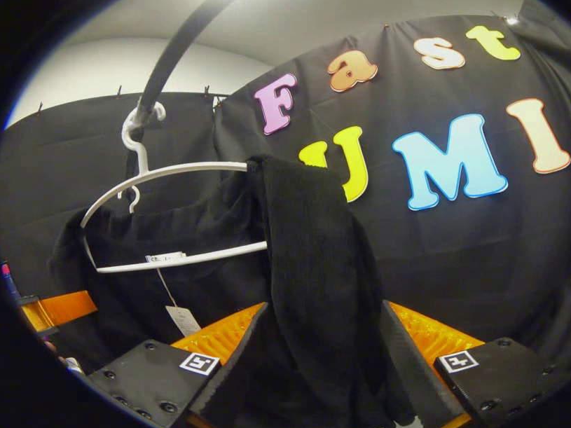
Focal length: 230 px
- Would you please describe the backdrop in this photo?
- The backdrop is a black cloth curtain decorated with large colourful letters.
- Please report the distance between the lens and the garment seen at [313, 283]. Answer in meters. Reply in plain English.
- Approximately 0.157 m.
- between point [433, 108] and point [194, 150] which is further from camera
Reply in plain English.
- Point [194, 150].
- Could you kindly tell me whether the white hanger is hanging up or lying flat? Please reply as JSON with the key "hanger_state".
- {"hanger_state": "hanging up"}
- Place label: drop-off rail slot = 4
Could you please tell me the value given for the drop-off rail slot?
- The drop-off rail slot is 4.
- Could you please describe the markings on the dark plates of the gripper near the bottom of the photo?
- Each plate carries a small square black-and-white marker.
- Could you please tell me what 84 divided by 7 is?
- 84 divided by 7 is 12.
- What's the depth to point [432, 139] in meters? Reply in plain English.
- The camera is 0.568 m from point [432, 139].
